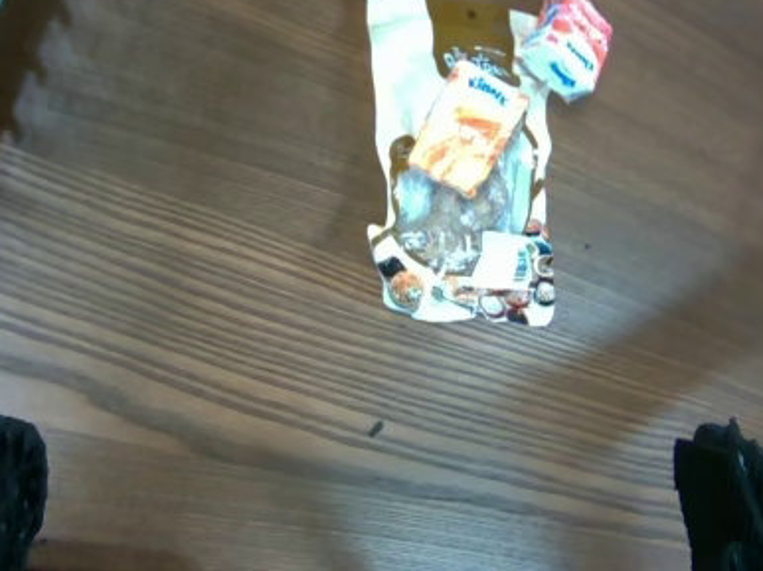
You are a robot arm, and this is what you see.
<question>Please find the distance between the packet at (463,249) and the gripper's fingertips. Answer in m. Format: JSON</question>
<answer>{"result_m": 0.35}</answer>
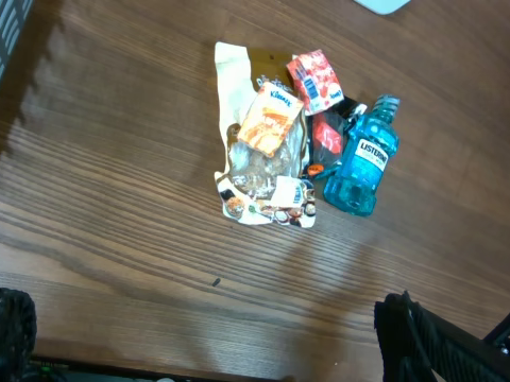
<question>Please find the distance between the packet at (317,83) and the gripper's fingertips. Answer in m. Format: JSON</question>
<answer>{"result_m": 0.38}</answer>
